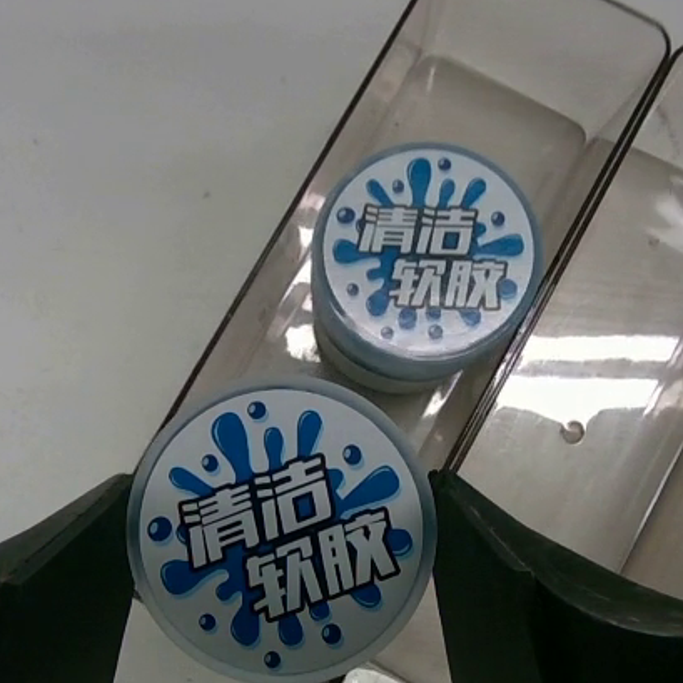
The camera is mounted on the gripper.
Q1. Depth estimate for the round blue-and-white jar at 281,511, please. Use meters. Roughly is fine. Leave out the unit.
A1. 0.13

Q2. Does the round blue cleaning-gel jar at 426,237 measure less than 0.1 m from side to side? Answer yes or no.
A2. Yes

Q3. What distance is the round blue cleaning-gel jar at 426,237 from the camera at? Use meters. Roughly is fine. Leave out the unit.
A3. 0.18

